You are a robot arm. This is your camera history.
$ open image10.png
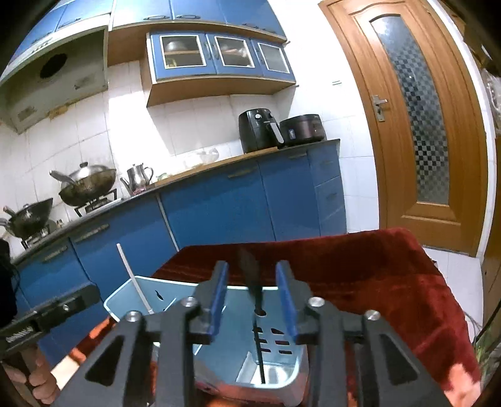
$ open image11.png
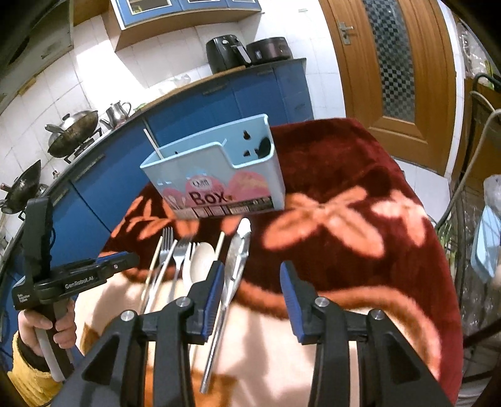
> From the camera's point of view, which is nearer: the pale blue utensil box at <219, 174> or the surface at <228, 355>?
surface at <228, 355>
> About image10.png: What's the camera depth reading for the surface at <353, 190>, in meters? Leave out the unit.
1.306
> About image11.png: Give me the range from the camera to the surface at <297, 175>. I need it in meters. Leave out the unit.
0.299
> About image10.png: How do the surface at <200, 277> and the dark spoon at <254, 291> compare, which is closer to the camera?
dark spoon at <254, 291>
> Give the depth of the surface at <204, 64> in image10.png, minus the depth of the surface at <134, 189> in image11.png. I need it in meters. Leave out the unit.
0.134
